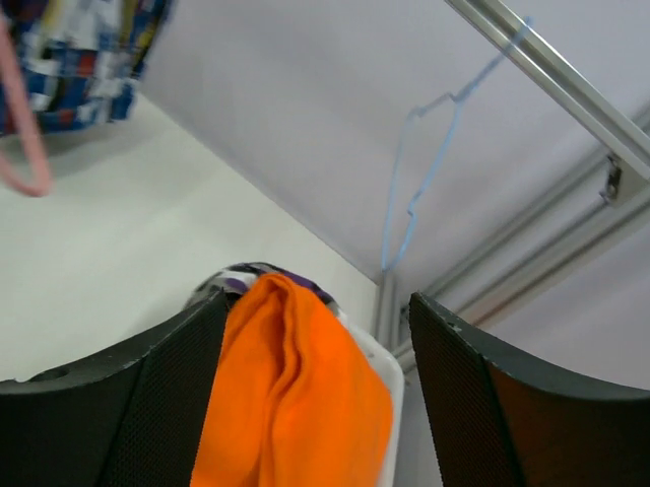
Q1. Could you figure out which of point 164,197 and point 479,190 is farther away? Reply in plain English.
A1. Point 479,190 lies farther out.

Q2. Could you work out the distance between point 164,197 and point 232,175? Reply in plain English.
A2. Approximately 0.205 m.

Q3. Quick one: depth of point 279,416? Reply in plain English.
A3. Estimated at 0.335 m.

